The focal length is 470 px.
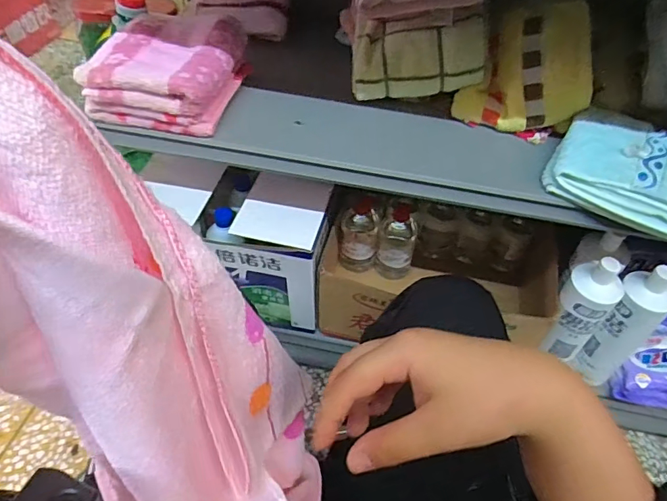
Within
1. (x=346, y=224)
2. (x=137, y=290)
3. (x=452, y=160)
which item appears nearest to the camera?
(x=137, y=290)

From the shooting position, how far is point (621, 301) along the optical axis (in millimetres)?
658

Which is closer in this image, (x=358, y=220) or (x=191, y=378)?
(x=191, y=378)

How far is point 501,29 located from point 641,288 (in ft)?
1.345

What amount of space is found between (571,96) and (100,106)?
60.0cm

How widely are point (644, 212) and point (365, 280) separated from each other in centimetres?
56.6

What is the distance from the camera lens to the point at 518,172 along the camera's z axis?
591 mm

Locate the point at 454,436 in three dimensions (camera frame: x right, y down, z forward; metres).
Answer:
(0.063, 0.097, 0.242)

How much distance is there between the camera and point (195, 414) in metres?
0.282

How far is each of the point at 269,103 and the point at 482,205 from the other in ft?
1.056

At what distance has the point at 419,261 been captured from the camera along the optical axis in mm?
1042

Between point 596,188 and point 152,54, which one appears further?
point 152,54

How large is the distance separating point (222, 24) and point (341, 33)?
0.225 metres

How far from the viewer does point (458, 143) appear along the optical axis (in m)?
0.626

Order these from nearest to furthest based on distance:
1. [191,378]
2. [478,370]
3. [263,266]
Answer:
[478,370] < [191,378] < [263,266]

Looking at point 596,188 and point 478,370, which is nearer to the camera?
point 478,370

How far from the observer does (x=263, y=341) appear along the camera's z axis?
331 millimetres

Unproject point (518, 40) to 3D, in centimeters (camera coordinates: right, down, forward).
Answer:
(24.1, -27.2, 60.3)

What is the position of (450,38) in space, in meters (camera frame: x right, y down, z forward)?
(0.155, -0.280, 0.622)

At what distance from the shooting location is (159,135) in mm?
647

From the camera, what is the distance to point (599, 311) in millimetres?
657

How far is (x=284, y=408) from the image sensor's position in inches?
14.78

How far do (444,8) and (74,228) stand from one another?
56.5 cm
